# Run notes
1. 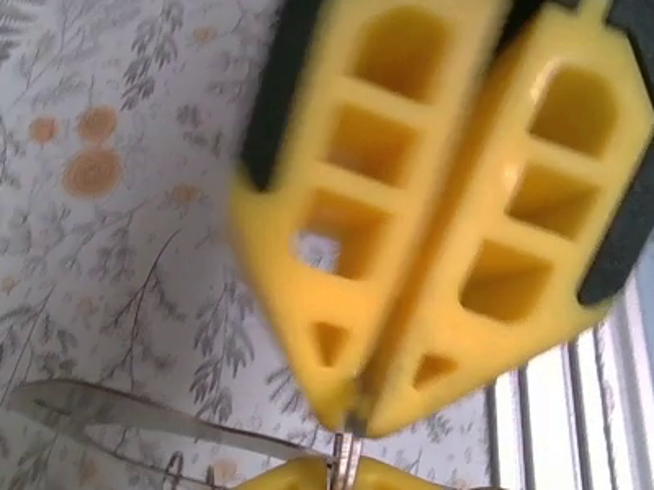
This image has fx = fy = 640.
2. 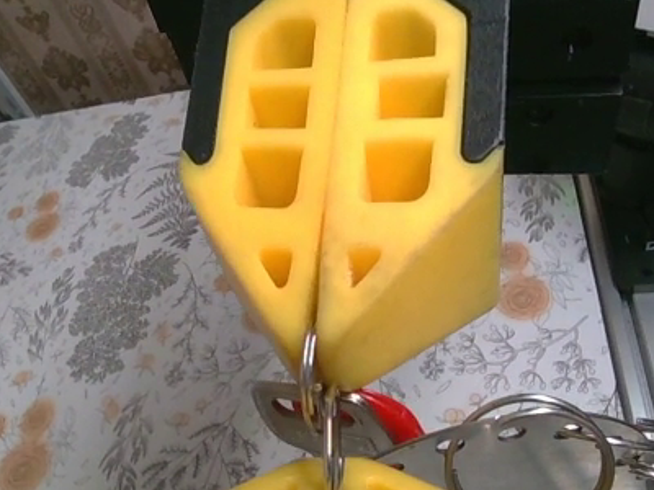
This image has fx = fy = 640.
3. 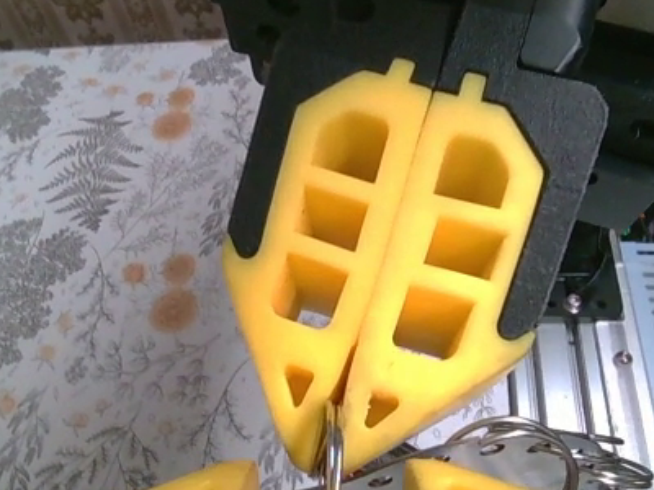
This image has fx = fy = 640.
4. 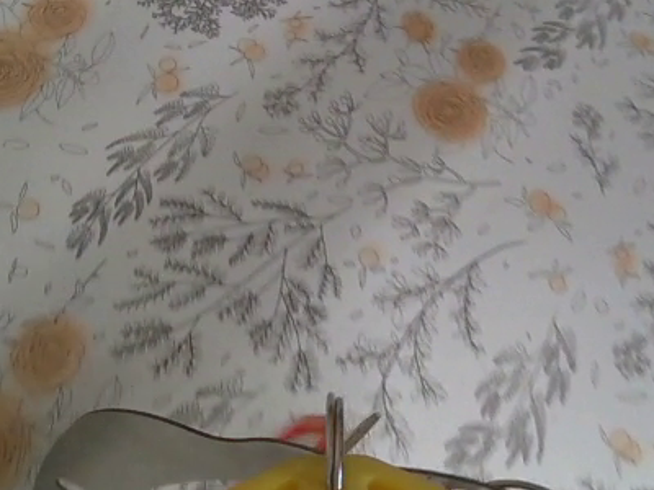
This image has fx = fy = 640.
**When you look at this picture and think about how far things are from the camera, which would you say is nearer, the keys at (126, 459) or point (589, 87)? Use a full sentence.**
Comparing the keys at (126, 459) with point (589, 87), the nearer to the camera is the keys at (126, 459).

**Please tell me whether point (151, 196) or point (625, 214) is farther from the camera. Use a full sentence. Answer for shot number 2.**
When point (151, 196) and point (625, 214) are compared by camera distance, the farther is point (151, 196).

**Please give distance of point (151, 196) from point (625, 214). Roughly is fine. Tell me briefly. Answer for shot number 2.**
As the crow flies, point (151, 196) to point (625, 214) is 45 cm.

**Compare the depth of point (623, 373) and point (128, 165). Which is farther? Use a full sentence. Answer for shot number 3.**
Ranking point (623, 373) and point (128, 165) by depth, the farther comes out as point (128, 165).

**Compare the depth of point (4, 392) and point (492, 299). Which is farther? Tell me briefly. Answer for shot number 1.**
For point (4, 392) versus point (492, 299), the deeper object is point (4, 392).

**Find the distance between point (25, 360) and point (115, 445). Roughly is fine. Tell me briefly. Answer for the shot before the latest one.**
The estimated distance from point (115, 445) to point (25, 360) is 11 cm.

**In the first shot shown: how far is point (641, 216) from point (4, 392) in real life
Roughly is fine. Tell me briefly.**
The Euclidean distance from point (4, 392) to point (641, 216) measures 38 cm.

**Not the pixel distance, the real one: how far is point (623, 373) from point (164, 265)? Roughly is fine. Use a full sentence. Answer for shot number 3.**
The real-world distance between point (623, 373) and point (164, 265) is approximately 36 cm.

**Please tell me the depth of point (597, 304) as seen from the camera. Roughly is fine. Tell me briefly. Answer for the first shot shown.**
The z-distance from the camera to point (597, 304) is 9 cm.

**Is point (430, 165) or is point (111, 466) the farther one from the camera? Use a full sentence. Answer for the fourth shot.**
Given point (430, 165) and point (111, 466), the farther one from the lens is point (430, 165).

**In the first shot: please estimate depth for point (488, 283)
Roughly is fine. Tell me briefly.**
The camera is separated from point (488, 283) by 9 cm.

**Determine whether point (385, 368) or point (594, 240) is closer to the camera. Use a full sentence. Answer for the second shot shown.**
Point (385, 368) and point (594, 240) differ in depth, and the closer of them is point (385, 368).

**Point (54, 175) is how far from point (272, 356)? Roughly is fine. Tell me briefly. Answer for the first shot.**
The distance of point (272, 356) from point (54, 175) is about 20 cm.

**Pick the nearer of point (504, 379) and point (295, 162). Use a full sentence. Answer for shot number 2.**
The nearer to the camera, of point (504, 379) and point (295, 162), is point (295, 162).

